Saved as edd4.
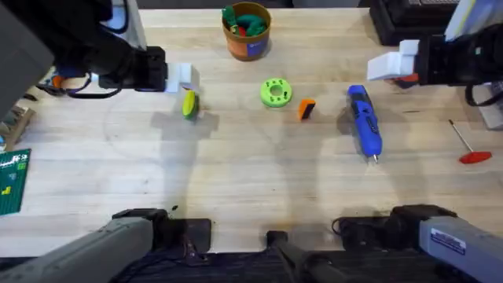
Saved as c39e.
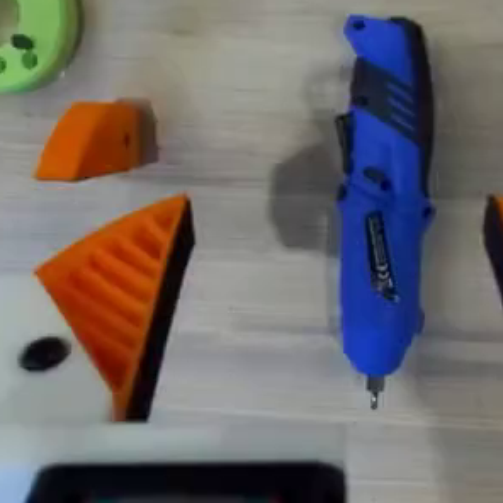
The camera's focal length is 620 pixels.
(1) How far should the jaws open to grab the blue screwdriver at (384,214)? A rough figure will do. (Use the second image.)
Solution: Approx. 0.05 m.
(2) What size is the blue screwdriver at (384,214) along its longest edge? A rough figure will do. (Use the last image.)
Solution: Approx. 0.20 m.
